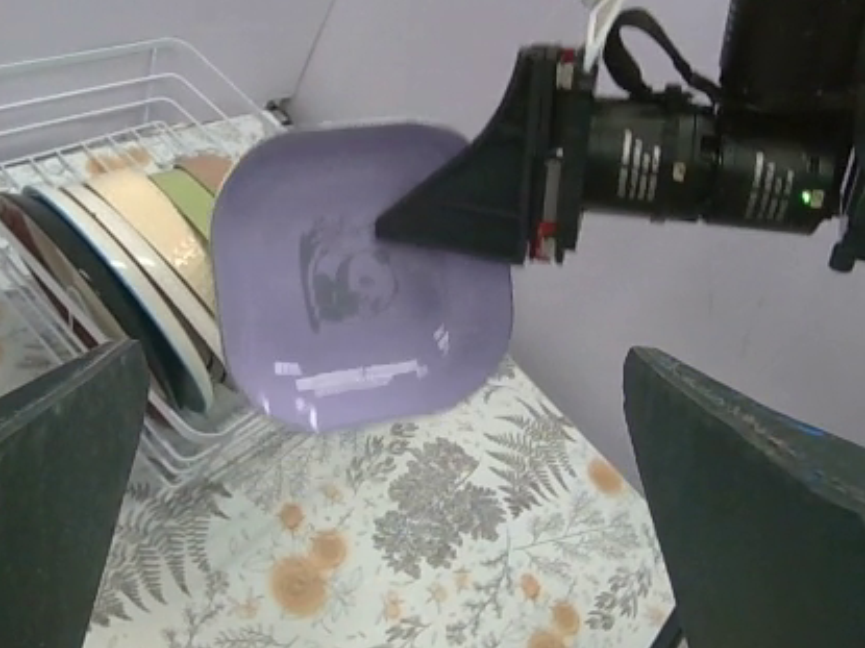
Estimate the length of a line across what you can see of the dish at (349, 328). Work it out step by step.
Actual size ≈ 14.3 cm
Opposite edges: (347, 128), (378, 420)
Size in pixels = √((378 - 347)² + (420 - 128)²) = 294 px
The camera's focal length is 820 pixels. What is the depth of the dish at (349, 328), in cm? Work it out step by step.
Distance from the camera = focal length × actual size / size in pixels = 820 × 14.3 / 294 = 39.9 cm
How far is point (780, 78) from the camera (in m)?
0.335
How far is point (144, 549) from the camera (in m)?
0.579
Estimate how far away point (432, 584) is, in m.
0.663
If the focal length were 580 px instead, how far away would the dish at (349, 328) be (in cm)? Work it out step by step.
Distance from the camera = focal length × actual size / size in pixels = 580 × 14.3 / 294 = 28.2 cm
